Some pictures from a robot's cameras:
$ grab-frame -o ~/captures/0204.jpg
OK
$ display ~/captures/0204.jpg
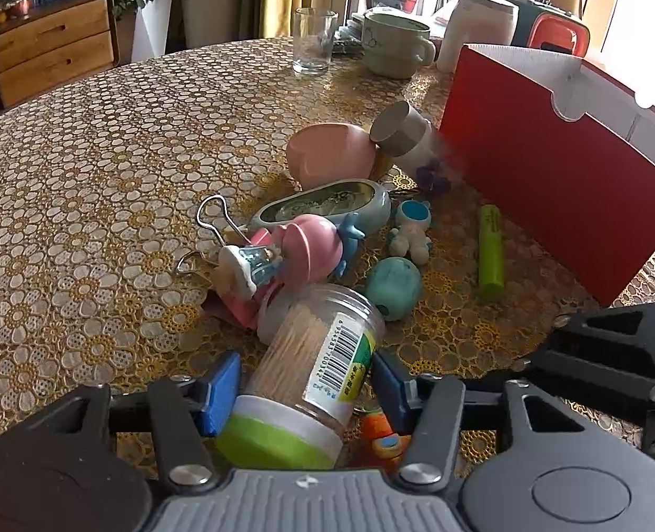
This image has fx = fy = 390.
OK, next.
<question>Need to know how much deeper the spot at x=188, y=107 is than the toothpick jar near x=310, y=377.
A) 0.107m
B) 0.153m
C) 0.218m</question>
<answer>C)</answer>
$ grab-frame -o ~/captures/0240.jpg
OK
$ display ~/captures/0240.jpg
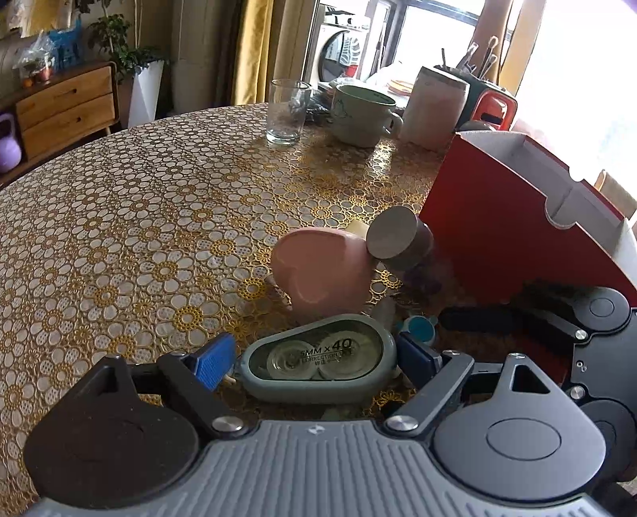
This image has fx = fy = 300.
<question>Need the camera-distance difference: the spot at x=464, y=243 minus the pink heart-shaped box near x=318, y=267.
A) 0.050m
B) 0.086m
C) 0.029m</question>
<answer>A)</answer>
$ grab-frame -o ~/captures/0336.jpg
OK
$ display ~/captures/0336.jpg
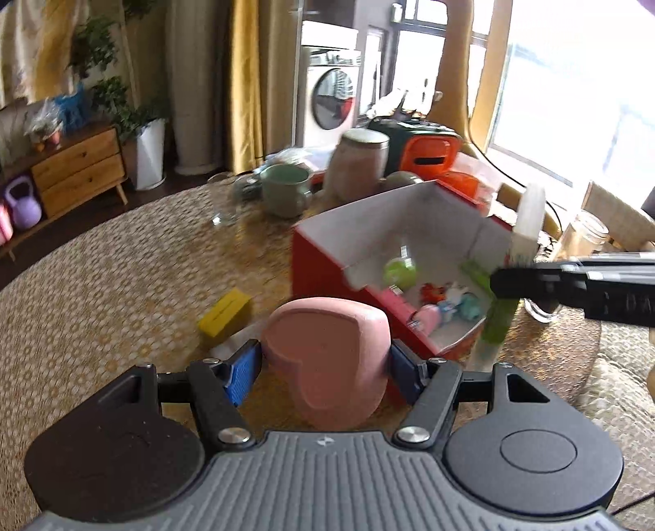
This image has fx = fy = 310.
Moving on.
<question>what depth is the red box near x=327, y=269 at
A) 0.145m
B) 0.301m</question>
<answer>B)</answer>
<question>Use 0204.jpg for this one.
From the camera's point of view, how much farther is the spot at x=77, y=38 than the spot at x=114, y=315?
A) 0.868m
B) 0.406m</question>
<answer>A)</answer>
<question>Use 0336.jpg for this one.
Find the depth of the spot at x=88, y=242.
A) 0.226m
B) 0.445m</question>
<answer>B)</answer>
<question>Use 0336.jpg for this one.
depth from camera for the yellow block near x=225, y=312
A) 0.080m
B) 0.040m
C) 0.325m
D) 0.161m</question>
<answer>C)</answer>
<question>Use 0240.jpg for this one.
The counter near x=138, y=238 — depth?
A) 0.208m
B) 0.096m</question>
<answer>A)</answer>
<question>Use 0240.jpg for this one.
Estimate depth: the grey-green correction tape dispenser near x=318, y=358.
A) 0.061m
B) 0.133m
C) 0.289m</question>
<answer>B)</answer>
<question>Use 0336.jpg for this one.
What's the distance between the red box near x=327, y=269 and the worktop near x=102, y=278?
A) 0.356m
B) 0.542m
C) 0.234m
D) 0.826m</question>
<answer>A)</answer>
